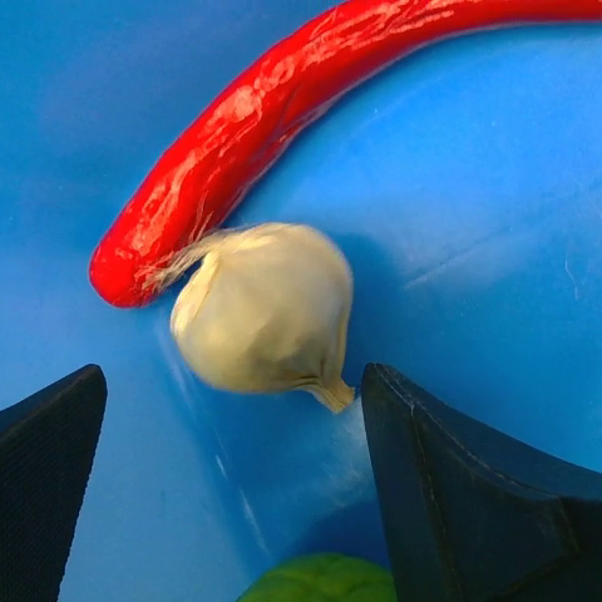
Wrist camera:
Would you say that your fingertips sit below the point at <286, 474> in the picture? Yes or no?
No.

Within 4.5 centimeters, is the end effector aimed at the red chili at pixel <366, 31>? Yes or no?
no

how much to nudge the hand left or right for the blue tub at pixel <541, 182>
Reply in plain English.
7.5 centimeters to the right, approximately.

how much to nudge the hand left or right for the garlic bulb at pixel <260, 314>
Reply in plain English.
Just about 0.7 centimeters to the right.

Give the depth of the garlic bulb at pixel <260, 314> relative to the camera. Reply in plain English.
That's 12.9 centimeters.

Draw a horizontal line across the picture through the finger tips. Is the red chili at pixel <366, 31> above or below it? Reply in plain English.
The red chili at pixel <366, 31> appears above the finger tips in the picture.

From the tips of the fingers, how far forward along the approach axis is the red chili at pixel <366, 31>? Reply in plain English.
The red chili at pixel <366, 31>: 5.2 centimeters.

